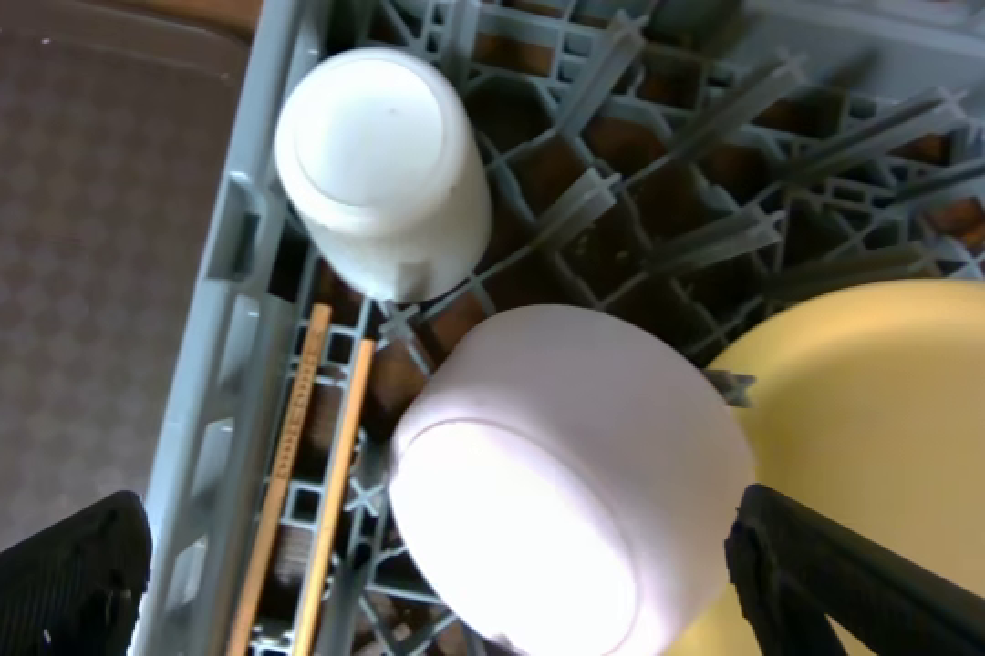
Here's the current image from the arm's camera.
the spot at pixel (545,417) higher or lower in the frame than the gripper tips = higher
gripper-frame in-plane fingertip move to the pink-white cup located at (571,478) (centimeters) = right 3.6, down 2.7
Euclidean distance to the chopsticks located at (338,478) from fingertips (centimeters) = 15.5
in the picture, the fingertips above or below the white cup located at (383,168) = below
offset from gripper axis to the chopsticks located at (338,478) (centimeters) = left 3.8, down 8.7
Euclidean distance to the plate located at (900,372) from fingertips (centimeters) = 17.1
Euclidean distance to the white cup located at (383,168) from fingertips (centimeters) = 10.8
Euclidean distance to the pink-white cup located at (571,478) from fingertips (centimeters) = 6.7
